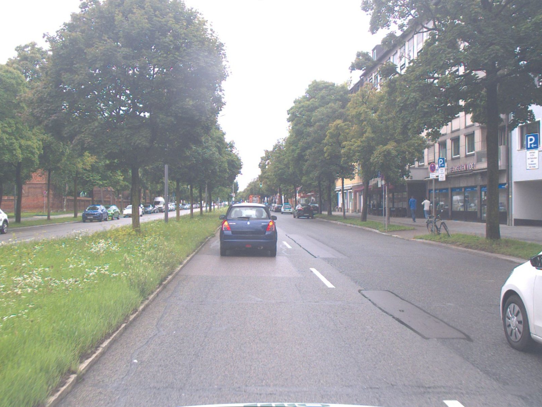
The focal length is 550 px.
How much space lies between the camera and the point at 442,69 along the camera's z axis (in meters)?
17.0

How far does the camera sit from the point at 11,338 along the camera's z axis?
4.83 meters

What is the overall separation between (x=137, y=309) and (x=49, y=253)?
4983 mm

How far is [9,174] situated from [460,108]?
1644 inches

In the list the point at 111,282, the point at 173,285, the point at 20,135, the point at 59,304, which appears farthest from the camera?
the point at 20,135

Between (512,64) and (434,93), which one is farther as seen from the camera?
(434,93)

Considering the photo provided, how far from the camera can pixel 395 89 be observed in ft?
64.6

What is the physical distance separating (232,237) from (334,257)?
3084mm

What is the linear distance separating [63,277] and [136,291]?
4.15 ft

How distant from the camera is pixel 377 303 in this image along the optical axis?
28.4 feet

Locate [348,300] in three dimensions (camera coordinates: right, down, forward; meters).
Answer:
(1.24, 1.49, 8.82)

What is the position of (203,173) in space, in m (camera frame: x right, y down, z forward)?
(-4.45, -1.86, 35.75)

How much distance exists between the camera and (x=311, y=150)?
4654 centimetres

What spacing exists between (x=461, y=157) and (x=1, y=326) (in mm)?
36358

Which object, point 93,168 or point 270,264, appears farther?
point 93,168

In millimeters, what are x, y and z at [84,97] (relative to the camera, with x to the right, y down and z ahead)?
(-6220, -3352, 18097)

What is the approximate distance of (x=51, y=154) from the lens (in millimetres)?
43417

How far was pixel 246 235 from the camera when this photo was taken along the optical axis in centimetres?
1488

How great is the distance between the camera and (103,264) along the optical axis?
957 centimetres

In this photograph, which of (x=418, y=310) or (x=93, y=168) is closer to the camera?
(x=418, y=310)

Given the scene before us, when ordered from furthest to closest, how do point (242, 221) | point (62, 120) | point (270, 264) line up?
point (62, 120), point (242, 221), point (270, 264)

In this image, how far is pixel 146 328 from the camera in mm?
6679

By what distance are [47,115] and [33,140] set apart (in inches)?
764
